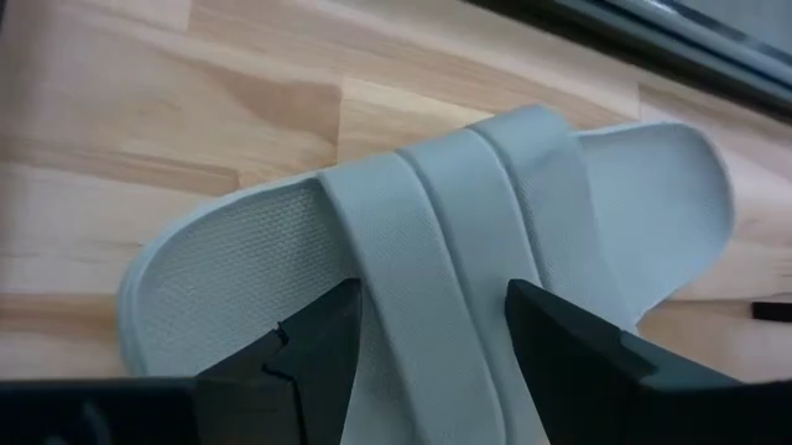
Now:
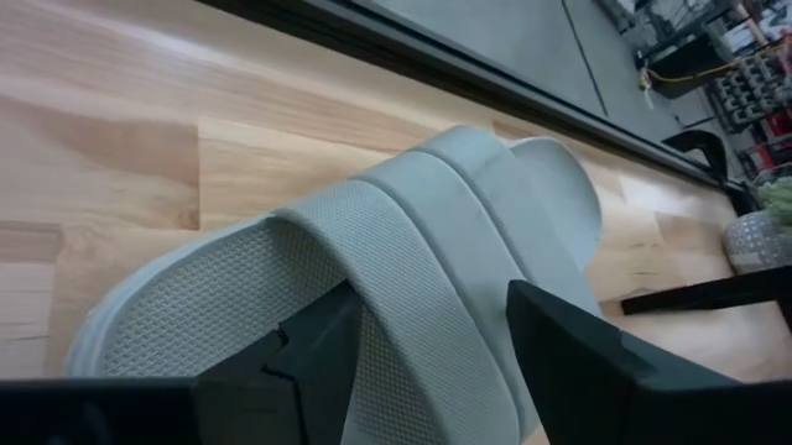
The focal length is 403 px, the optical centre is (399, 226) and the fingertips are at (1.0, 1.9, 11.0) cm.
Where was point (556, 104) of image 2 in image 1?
[735, 70]
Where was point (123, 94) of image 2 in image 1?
[286, 57]
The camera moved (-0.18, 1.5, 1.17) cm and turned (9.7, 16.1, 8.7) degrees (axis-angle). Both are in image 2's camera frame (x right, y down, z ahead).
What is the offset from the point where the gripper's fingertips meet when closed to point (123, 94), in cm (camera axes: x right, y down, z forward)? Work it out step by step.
Match in image 1: (286, 57)
Lens distortion: small
Corrected for the turn = (286, 57) rotated by (-9.7, -16.1, -8.7) degrees = (138, 145)
Disparity in y = 145 − 94 = 51 px
Pixels from centre = 145 − 226 = -81 px
Depth = (focal length × move down − pixels from centre × move ahead) / disparity = (403 × 1.5 − (-81) × 1.17) / 51 = (604.5 − (-94.77)) / 51 = 699.27 / 51 = 13.7 cm
Right of the camera ≈ -9.5 cm
Down from the camera ≈ -4.6 cm
Offset = (right, down, depth) − fingertips = (-9.5, -4.6, 13.7) − (1.0, 1.9, 11.0) = (-10.5, -6.5, 2.7) cm
Would closing now pinch that exact spot? no
